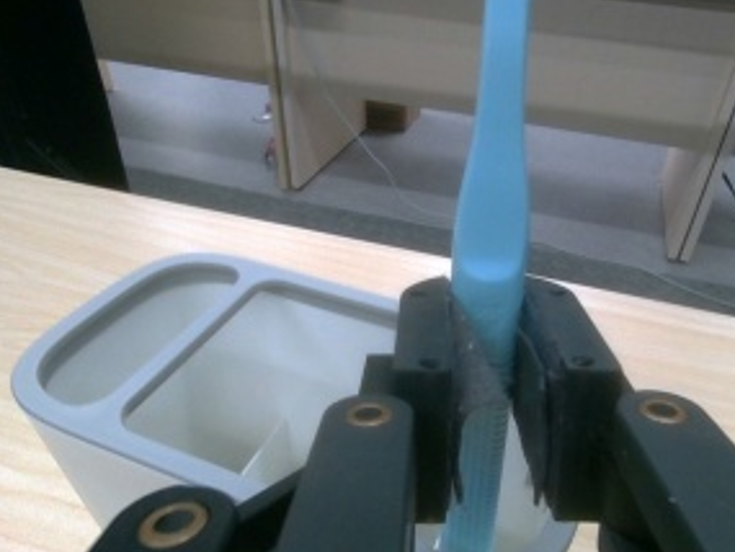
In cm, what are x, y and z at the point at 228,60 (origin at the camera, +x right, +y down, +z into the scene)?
(-38.4, -60.3, 163.0)

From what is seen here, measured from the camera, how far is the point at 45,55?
124.6 centimetres

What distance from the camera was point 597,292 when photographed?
14.07 inches

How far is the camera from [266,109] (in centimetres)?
234.7

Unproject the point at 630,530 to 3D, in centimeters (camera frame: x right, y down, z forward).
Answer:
(3.2, 3.1, 6.5)

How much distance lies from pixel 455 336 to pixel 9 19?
1.448 m

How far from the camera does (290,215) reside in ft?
5.493

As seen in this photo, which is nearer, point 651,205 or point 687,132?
point 687,132

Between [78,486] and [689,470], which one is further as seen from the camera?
[78,486]

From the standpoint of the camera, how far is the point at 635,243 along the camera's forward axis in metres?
1.517

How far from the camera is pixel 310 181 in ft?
6.053

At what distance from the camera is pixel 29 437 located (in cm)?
28.1

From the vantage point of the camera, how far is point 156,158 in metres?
2.005

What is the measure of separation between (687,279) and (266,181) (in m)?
1.284

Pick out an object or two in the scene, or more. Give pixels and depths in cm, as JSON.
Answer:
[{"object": "light blue toothbrush", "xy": [491, 236], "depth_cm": 8.4}]

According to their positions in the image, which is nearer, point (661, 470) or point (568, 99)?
point (661, 470)

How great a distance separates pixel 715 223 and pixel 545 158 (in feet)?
1.996

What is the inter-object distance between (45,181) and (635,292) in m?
1.274
